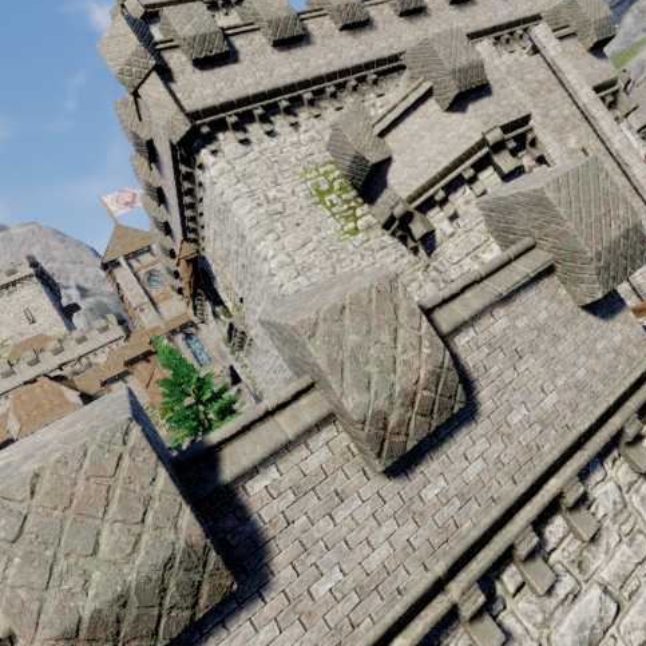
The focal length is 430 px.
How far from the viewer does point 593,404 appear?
5.60 metres

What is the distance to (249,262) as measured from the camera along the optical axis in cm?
1556

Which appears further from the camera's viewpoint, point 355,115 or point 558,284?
point 355,115

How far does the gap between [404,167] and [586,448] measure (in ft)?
34.1

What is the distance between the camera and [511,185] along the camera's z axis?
6.75 m

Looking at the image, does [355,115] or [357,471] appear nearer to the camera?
[357,471]

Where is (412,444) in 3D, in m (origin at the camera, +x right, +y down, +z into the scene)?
(0.99, 1.33, 4.53)

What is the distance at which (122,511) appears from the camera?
3591mm

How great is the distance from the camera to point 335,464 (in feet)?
15.0

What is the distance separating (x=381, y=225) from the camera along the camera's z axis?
14976mm

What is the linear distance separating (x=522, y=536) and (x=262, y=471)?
3255 mm

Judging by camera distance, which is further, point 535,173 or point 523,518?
point 535,173

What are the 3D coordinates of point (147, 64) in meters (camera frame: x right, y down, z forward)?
(-5.29, -7.90, 13.98)

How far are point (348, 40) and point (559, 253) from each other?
14830 mm

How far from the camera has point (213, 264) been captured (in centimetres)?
2058

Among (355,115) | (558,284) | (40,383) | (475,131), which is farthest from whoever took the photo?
(40,383)

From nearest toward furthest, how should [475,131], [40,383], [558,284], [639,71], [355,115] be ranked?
[558,284]
[475,131]
[355,115]
[40,383]
[639,71]

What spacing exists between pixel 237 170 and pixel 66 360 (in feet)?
187

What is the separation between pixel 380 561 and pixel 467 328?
296 cm

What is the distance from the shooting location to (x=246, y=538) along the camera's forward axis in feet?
13.7

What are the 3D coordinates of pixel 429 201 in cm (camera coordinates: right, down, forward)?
(351, -393, 1371)

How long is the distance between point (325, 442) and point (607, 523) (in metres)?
4.44

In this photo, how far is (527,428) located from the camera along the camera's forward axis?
17.2 feet
